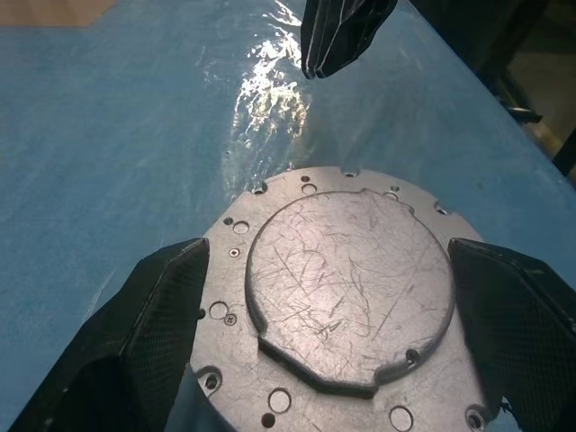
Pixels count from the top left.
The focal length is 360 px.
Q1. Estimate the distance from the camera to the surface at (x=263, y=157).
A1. Close to 7.8 inches.

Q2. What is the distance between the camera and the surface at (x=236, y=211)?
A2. Maybe 4.5 inches.

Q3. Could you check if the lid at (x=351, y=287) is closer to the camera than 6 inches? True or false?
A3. True

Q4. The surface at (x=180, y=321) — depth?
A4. Somewhere near 3.2 inches.

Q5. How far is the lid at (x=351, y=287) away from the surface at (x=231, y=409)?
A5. It comes to 1.6 inches.

